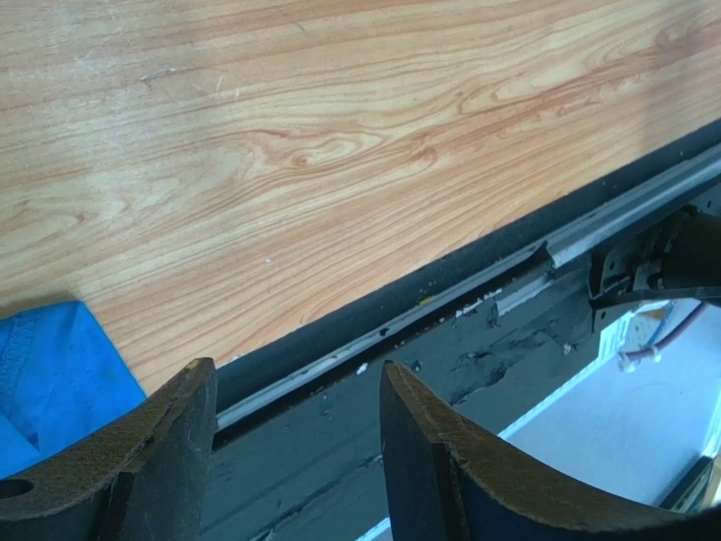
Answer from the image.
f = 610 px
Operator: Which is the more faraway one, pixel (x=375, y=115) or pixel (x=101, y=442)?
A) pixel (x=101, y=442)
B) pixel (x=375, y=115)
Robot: B) pixel (x=375, y=115)
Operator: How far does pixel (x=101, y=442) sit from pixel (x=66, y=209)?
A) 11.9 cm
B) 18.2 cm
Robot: A) 11.9 cm
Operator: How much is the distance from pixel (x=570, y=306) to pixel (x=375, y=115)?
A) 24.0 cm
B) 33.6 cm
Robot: A) 24.0 cm
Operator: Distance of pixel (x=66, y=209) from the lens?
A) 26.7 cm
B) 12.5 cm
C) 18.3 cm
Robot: C) 18.3 cm
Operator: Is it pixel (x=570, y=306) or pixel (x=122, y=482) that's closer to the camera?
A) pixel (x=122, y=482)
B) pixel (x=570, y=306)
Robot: A) pixel (x=122, y=482)
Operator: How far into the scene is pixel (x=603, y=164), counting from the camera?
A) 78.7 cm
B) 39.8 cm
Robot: B) 39.8 cm
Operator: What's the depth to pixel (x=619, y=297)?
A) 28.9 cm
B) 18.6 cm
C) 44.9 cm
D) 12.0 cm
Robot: C) 44.9 cm
